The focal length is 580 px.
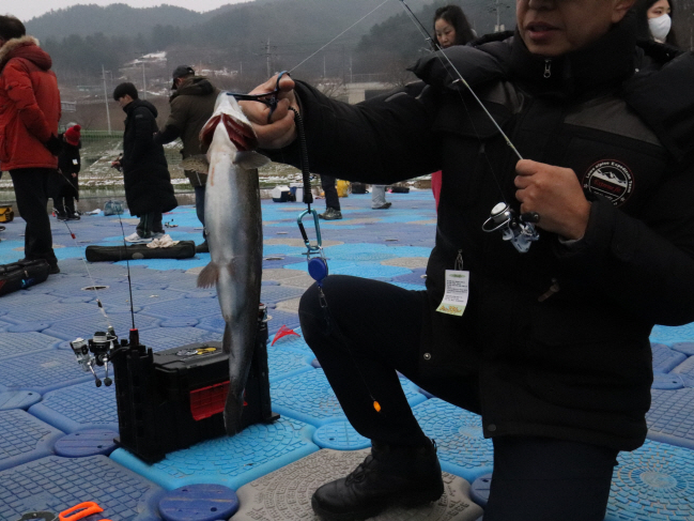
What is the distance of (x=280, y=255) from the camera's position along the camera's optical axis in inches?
279

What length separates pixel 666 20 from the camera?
293 centimetres

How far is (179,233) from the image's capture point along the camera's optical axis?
379 inches

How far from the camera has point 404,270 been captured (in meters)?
5.83

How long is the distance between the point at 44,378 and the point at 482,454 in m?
2.32

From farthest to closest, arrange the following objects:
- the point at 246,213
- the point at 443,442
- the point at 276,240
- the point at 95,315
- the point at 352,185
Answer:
the point at 352,185 → the point at 276,240 → the point at 95,315 → the point at 443,442 → the point at 246,213

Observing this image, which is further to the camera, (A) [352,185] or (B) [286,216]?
(A) [352,185]

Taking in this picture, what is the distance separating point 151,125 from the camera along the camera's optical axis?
24.2 feet

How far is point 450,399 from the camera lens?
1.94m

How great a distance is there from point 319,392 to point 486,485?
3.56ft

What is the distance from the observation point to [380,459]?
1909 mm

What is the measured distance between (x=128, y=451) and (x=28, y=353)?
1670mm

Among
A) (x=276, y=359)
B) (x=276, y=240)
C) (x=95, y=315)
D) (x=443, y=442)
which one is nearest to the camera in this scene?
(x=443, y=442)

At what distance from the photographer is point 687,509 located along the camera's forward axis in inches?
74.5

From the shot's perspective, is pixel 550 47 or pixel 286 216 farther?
pixel 286 216

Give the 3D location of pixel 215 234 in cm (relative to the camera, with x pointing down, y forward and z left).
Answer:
(-6, 133, 30)

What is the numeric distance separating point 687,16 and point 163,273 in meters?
61.6

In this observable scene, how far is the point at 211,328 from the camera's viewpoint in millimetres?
3986

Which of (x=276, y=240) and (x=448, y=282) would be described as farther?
(x=276, y=240)

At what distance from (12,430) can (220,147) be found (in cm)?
193

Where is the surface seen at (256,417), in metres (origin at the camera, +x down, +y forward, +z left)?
(0.69, 2.53, 0.40)

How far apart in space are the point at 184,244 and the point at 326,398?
483 centimetres

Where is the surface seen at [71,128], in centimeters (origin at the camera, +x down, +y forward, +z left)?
(-243, 1067, 510)
